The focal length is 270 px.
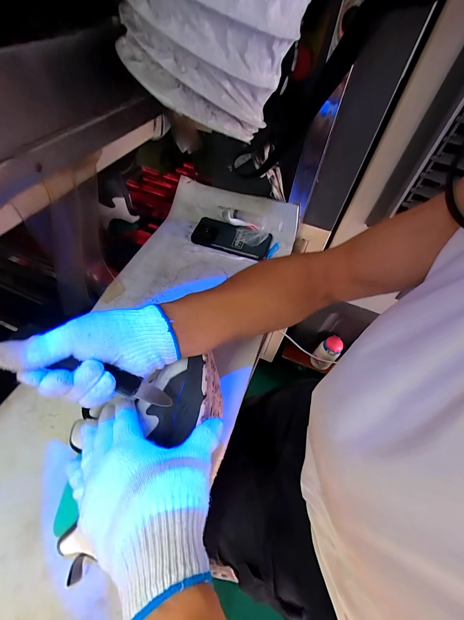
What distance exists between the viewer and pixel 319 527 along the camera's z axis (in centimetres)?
38.9

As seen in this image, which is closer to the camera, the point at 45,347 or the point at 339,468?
the point at 45,347

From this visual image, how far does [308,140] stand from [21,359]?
0.51 m

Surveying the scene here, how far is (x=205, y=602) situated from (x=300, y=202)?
57.8 centimetres

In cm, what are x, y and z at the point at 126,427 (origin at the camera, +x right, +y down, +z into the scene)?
(-10.5, 11.6, 27.3)

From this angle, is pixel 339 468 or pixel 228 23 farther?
pixel 339 468

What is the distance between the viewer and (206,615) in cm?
18.1

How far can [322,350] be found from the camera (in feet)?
3.49

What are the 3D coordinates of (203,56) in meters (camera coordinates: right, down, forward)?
(-0.030, -0.268, 0.291)

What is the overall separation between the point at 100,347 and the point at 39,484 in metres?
0.21

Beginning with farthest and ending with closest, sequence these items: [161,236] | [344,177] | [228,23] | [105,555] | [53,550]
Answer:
[161,236] > [344,177] > [53,550] > [228,23] > [105,555]

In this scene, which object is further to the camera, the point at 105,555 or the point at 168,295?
the point at 168,295

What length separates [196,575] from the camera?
19.4 cm

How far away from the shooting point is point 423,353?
0.761ft

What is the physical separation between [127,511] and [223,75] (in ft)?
1.43

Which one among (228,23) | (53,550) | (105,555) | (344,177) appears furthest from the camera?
(344,177)

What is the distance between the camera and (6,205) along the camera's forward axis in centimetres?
29.8

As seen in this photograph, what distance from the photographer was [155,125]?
466mm

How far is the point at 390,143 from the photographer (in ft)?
1.74

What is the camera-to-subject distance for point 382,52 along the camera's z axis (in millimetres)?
363

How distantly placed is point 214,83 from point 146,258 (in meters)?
0.33

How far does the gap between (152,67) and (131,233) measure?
39.3cm

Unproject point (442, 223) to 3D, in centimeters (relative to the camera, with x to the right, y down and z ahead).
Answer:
(19.5, -8.0, 25.5)
